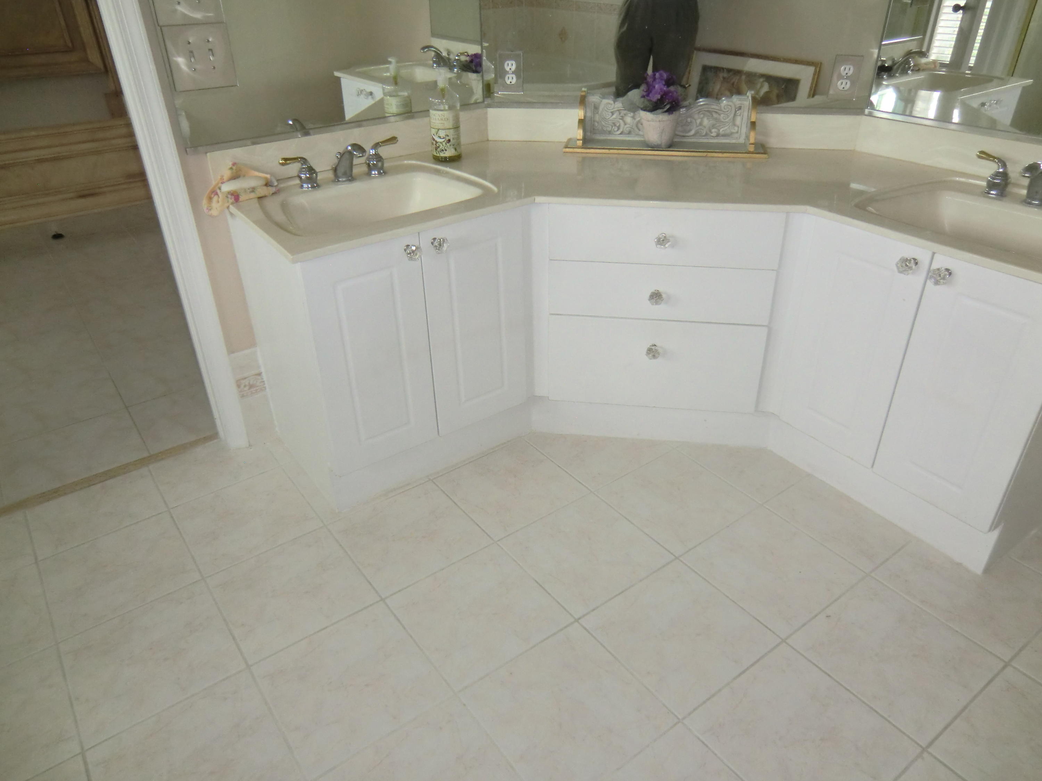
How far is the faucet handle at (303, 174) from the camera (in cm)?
196.9
